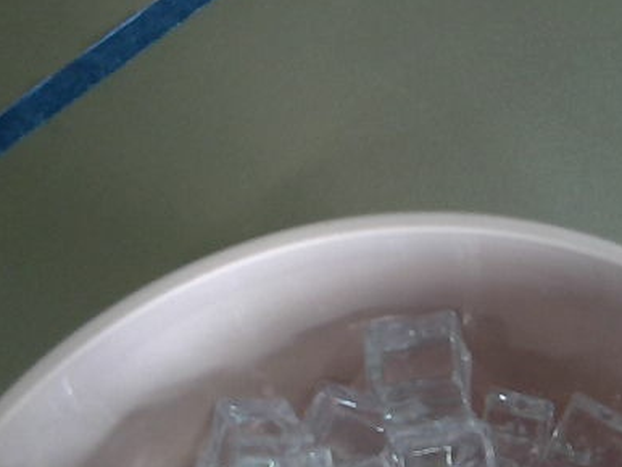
Between the spot at column 257, row 297 and the spot at column 535, row 23, the more distant from the lens is the spot at column 535, row 23.
Out of the spot at column 100, row 81 and the spot at column 115, row 443, the one further from the camera is the spot at column 100, row 81.
The camera is separated from the spot at column 435, row 443 by 7 in.
The camera is separated from the spot at column 18, row 413 by 5 in.
The camera sees the spot at column 170, row 226 at a depth of 9 in.
